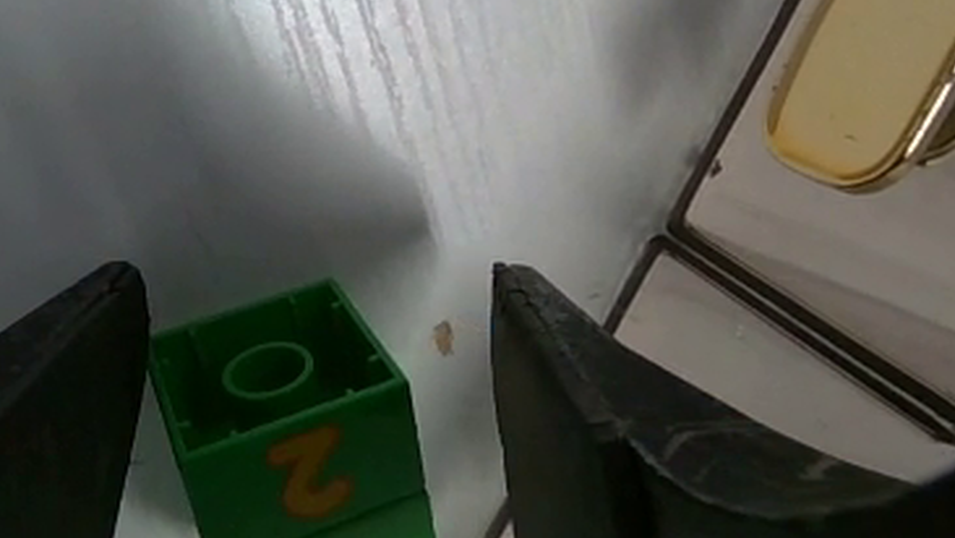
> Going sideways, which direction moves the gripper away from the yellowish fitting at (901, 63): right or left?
left
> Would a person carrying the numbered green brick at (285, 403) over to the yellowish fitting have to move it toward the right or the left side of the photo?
right
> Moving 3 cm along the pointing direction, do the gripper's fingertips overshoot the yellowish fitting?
yes
